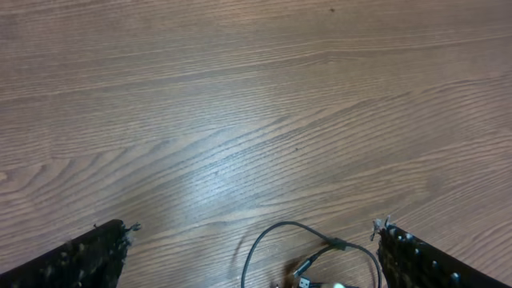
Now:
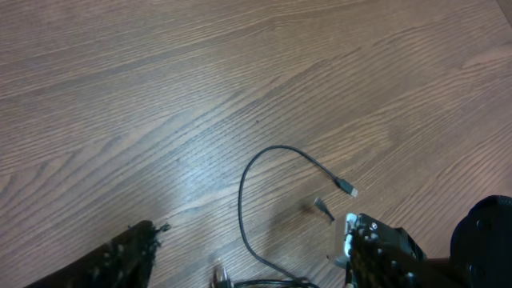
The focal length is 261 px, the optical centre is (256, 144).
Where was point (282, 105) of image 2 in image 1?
[323, 137]
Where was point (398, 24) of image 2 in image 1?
[451, 75]
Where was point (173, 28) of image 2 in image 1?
[233, 48]
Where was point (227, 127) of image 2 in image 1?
[267, 149]
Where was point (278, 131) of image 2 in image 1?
[316, 162]
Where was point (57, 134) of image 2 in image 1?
[115, 129]
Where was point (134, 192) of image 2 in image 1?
[171, 195]
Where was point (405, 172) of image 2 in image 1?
[438, 227]
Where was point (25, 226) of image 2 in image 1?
[72, 208]
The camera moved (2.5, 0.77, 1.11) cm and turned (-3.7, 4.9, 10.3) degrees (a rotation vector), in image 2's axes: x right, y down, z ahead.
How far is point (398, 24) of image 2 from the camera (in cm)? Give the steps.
In image 1: (451, 75)
Lens distortion: small
Without the rotation = (451, 75) rotated by (3.7, -4.9, -10.3) degrees = (406, 30)
Shift in x = 406 − 398 = 8 px, too small to triangulate
Estimated depth ≈ 54.2 cm
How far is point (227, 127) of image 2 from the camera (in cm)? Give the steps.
In image 1: (267, 149)
Lens distortion: small
Without the rotation = (267, 149) rotated by (3.7, -4.9, -10.3) degrees = (244, 132)
Shift in x = 244 − 227 = 17 px
Pixels from centre = 244 − 256 = -12 px
Depth = (focal length × move right − pixels from centre × move ahead) / shift = (261 × 2.5 − (-12) × 1.11) / 17 = (652.5 − (-13.32)) / 17 = 665.82 / 17 = 39.2 cm
